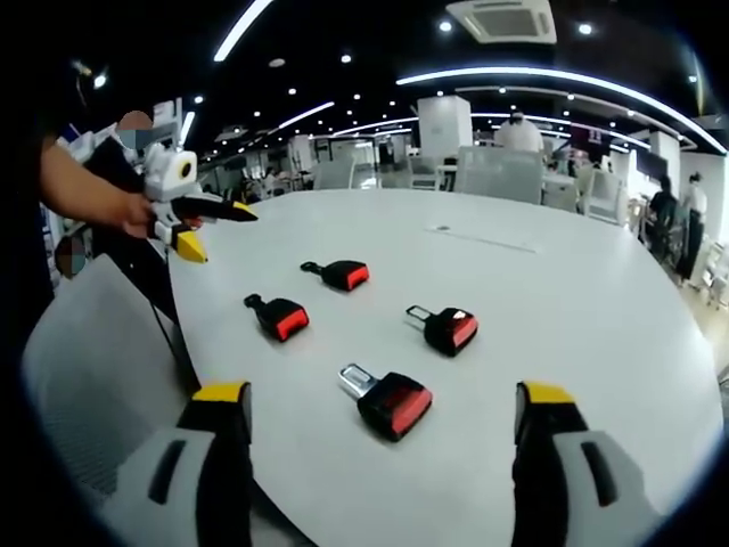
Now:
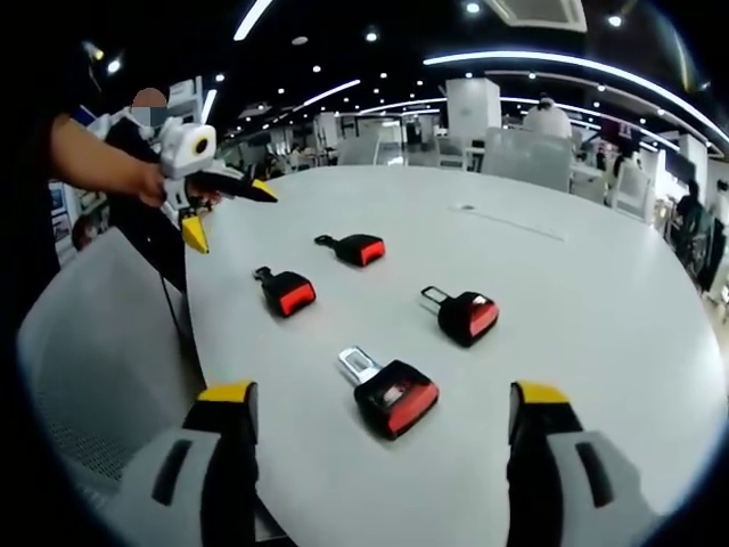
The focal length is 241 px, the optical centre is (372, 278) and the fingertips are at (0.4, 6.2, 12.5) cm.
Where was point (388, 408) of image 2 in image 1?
[390, 414]
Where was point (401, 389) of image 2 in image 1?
[400, 396]
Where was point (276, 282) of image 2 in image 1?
[269, 308]
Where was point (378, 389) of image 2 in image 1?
[379, 398]
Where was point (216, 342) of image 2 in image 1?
[215, 366]
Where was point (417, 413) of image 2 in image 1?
[415, 416]
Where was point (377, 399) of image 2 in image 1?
[380, 407]
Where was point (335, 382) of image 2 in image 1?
[336, 397]
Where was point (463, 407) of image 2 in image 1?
[455, 410]
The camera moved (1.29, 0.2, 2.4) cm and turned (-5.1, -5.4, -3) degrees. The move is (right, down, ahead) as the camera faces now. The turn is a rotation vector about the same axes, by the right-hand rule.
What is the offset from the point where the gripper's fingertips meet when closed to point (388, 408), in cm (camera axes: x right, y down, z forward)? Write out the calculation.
Match in image 1: (390, 414)
Lens distortion: too large to triangulate
Estimated depth ≈ 14.5 cm
Right of the camera ≈ 1.1 cm
Down from the camera ≈ 8.7 cm
From the fingertips = (right, down, depth) − fingertips = (1.1, 8.7, 14.5) − (0.4, 6.2, 12.5) = (0.7, 2.5, 2.0) cm
Is that point where the fingertips would close? no
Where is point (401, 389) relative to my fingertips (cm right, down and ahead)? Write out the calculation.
Match in image 1: (400, 396)
Lens distortion: too large to triangulate
Estimated depth ≈ 15.6 cm
Right of the camera ≈ 2.0 cm
Down from the camera ≈ 7.8 cm
From the fingertips = (right, down, depth) − fingertips = (2.0, 7.8, 15.6) − (0.4, 6.2, 12.5) = (1.6, 1.6, 3.1) cm
Is that point where the fingertips would close? no
